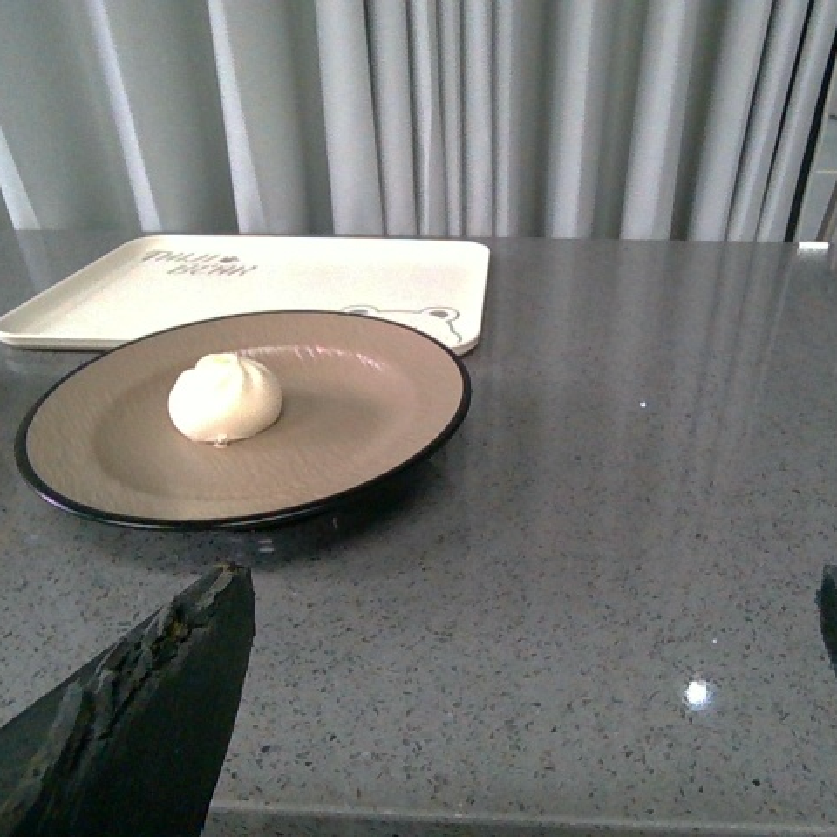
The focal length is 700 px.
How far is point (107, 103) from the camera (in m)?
0.773
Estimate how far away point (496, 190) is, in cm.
78.0
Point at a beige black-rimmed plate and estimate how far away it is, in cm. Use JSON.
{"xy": [374, 393], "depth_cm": 40.9}
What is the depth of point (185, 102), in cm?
76.7
